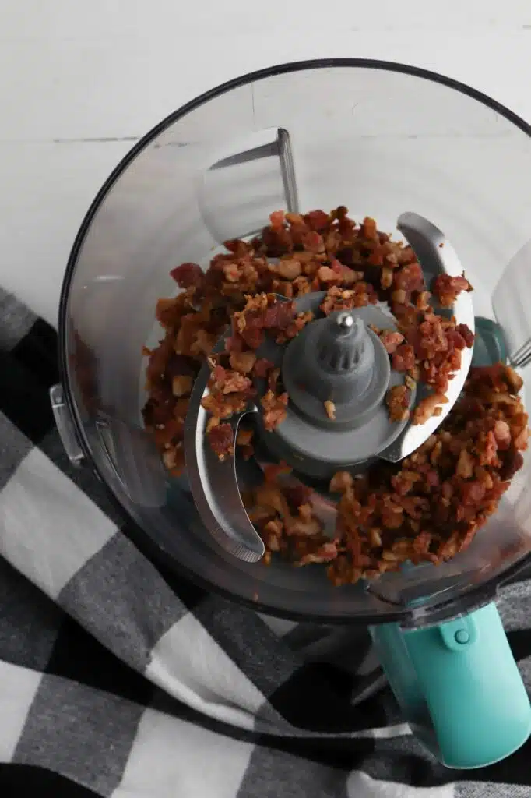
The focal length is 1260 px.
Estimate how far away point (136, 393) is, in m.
0.510
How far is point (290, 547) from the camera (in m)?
0.483
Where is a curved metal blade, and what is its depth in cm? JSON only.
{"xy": [462, 310], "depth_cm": 49.1}
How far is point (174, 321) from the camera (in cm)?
49.7
